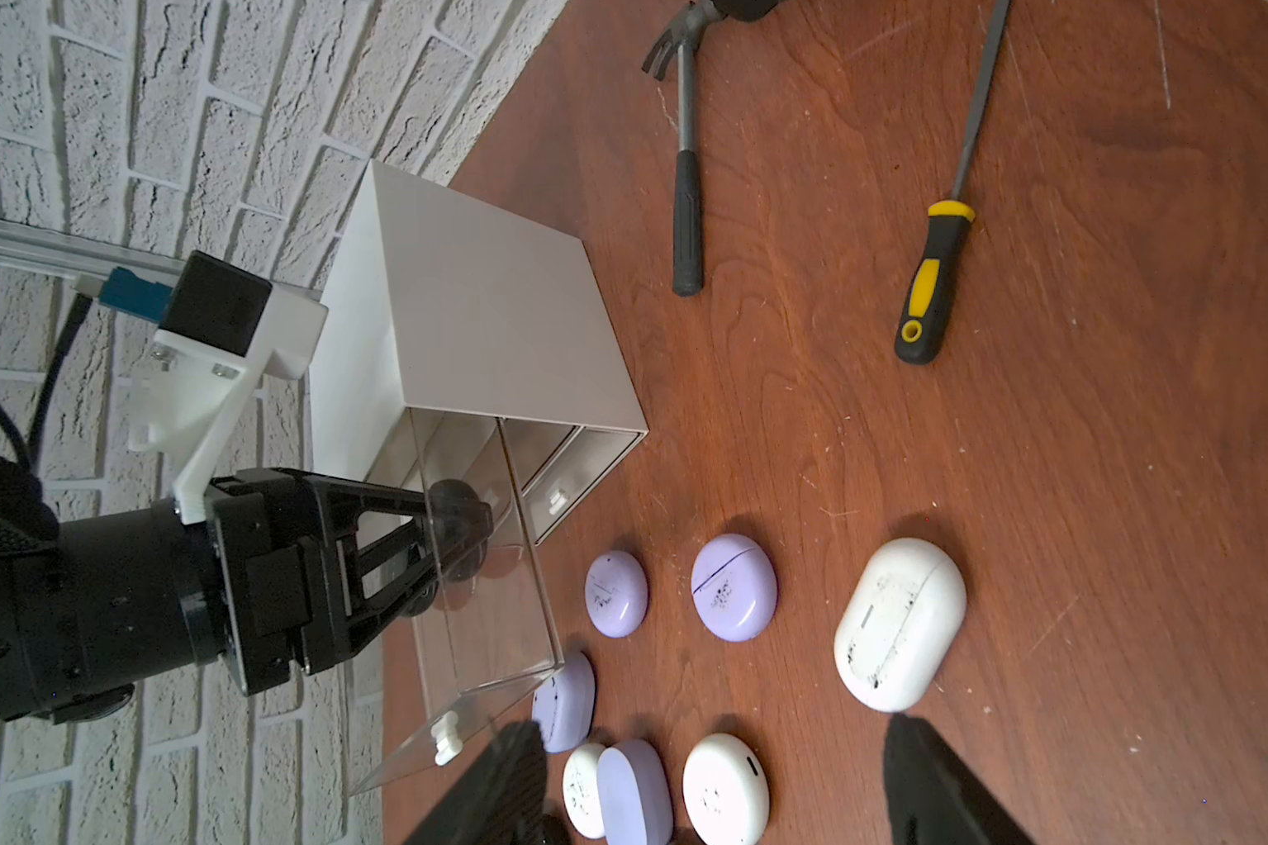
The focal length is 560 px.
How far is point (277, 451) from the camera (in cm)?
72.0
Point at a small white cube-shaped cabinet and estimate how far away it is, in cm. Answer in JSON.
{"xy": [484, 320], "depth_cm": 32.1}
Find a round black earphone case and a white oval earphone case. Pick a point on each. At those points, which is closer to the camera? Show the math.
Round black earphone case: at (463, 500), depth ≈ 27.0 cm
White oval earphone case: at (899, 624), depth ≈ 21.0 cm
Depths: 21.0 < 27.0
Closer to the camera: white oval earphone case
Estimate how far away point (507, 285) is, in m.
0.347
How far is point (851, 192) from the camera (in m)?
0.265
